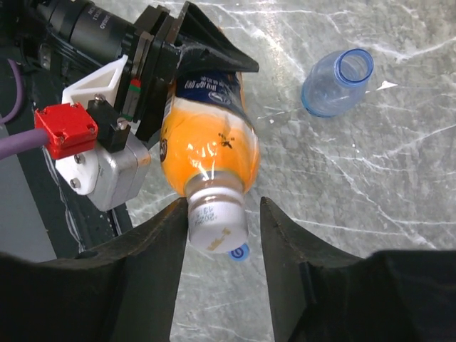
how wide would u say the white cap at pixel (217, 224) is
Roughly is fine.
1 inch

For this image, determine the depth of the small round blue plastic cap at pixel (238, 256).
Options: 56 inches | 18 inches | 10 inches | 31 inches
18 inches

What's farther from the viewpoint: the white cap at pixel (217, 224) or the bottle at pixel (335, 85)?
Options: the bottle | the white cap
the bottle

